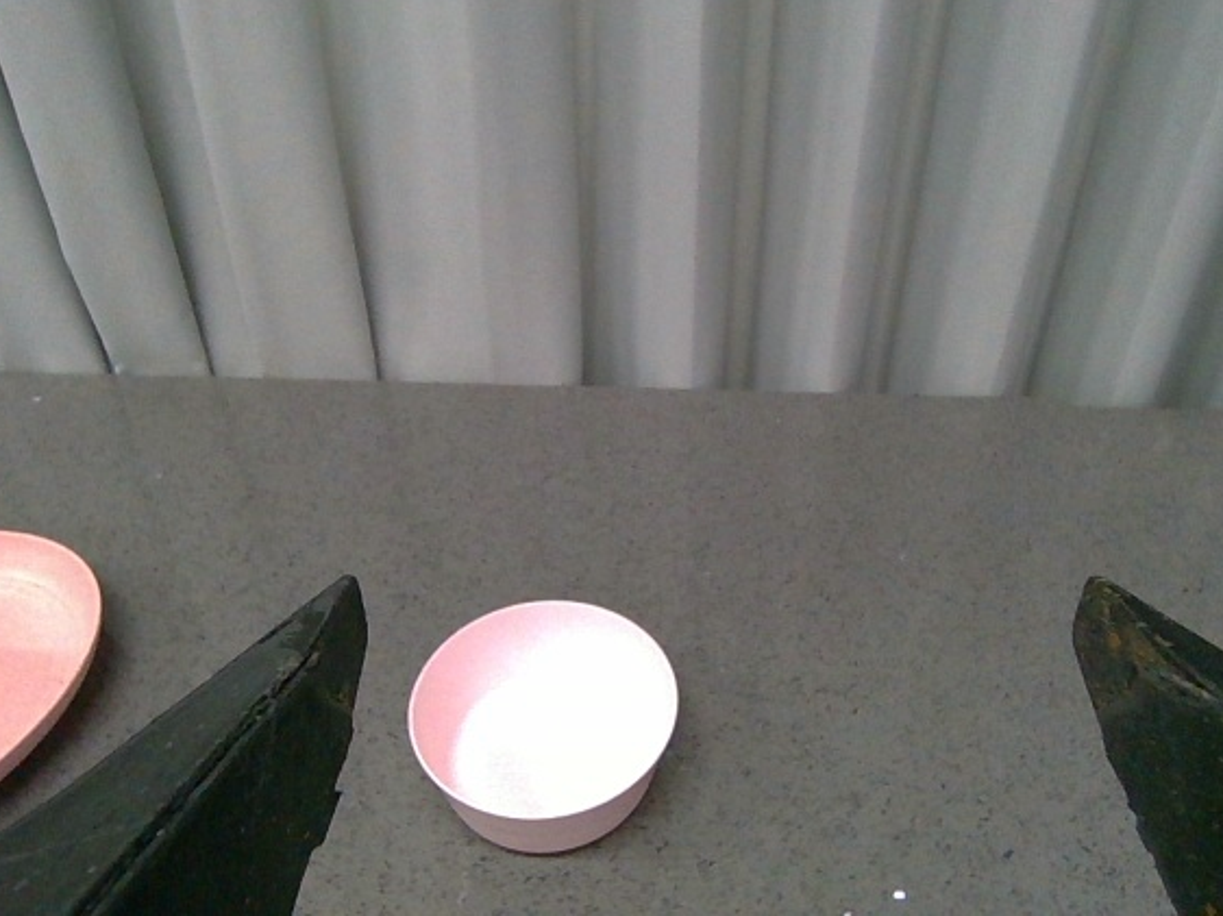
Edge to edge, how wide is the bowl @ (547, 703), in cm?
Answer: 12.0
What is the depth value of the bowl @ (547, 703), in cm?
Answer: 44.4
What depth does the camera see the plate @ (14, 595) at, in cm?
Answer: 49.5
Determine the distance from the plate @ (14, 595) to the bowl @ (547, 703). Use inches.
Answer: 12.6
